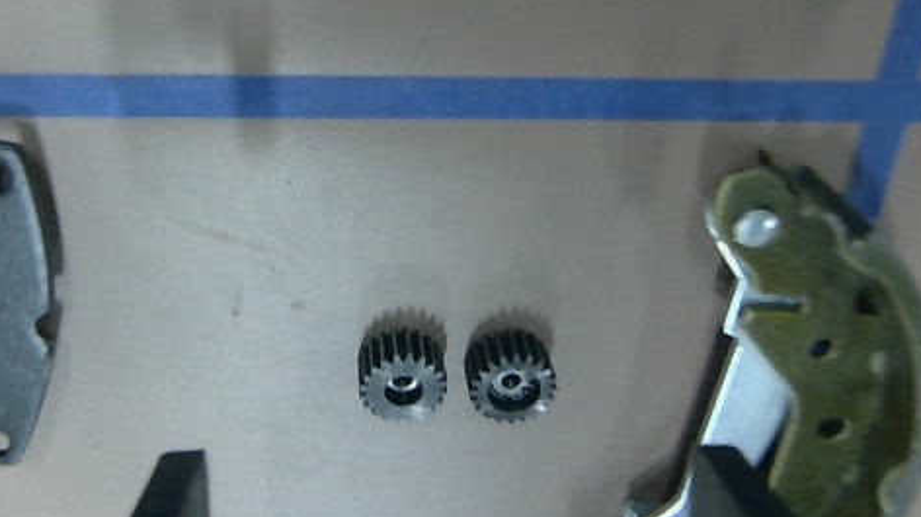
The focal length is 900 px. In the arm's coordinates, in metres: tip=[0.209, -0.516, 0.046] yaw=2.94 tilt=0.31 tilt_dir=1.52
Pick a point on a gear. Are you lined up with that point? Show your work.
Gear: pixel (510, 369)
Going straight down, the gripper lands at: (412, 287)
Error right in the picture ≈ 0.022 m
Error up in the picture ≈ -0.019 m
Picture right, in the arm's axes = (cos(yaw), sin(yaw)) = (cos(2.94), sin(2.94)) = (-0.980, 0.200)
Picture up, in the arm's axes = (-sin(yaw), cos(yaw)) = (-0.200, -0.980)
Move = error right · picture right + error up · picture up = 0.022 · (-0.980, 0.200) + (-0.019) · (-0.200, -0.980) = (-0.018, 0.023) m
Goal = tip + move = (0.209, -0.516) + (-0.018, 0.023) = (0.191, -0.493) m
Distance to move = √((-0.018)² + 0.023²) = 0.029 m
Lined up (within 0.02 m)? 0.029 ≥ 0.02, so no
